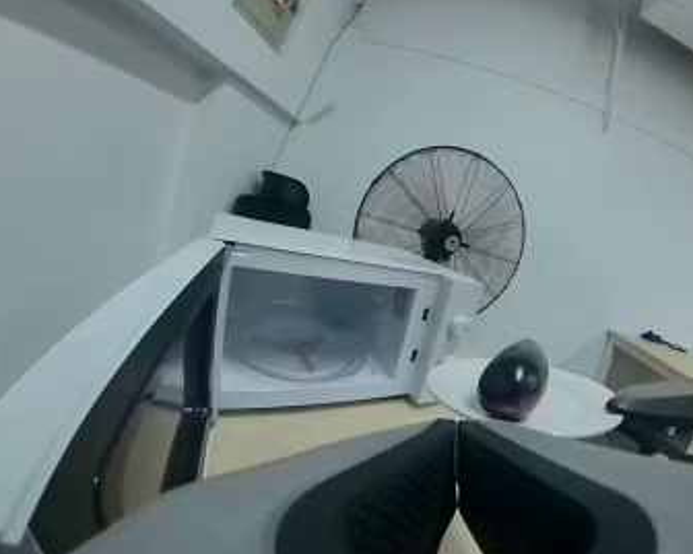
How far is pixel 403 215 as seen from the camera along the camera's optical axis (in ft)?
4.169

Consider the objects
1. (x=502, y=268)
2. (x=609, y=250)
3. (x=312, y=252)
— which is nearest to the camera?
(x=312, y=252)

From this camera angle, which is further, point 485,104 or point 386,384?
point 485,104

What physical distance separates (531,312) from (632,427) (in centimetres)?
182.5

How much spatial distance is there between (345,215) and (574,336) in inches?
66.05

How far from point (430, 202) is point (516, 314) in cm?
99.6

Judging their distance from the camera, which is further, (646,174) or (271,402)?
(646,174)

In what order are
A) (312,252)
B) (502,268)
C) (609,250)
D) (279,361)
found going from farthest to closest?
1. (609,250)
2. (502,268)
3. (279,361)
4. (312,252)

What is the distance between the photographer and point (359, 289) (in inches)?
27.11

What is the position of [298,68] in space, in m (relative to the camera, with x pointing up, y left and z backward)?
(1.086, 0.313, -1.533)

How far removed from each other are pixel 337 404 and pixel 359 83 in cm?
184.4

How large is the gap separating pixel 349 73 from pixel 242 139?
0.822 m

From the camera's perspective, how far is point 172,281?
0.718ft

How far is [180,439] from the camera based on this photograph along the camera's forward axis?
31.4 centimetres

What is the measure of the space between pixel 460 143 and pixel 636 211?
1280 millimetres

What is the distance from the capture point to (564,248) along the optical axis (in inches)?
62.48

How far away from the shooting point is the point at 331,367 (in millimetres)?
563

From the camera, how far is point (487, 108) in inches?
62.47

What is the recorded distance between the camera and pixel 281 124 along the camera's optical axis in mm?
1687

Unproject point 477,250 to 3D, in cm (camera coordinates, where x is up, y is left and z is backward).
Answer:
(12.3, -57.8, -130.9)

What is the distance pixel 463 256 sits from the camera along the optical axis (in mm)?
1327

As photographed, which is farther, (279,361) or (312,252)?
(279,361)

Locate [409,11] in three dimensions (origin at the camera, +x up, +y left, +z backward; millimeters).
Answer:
(1694, -278, -1611)
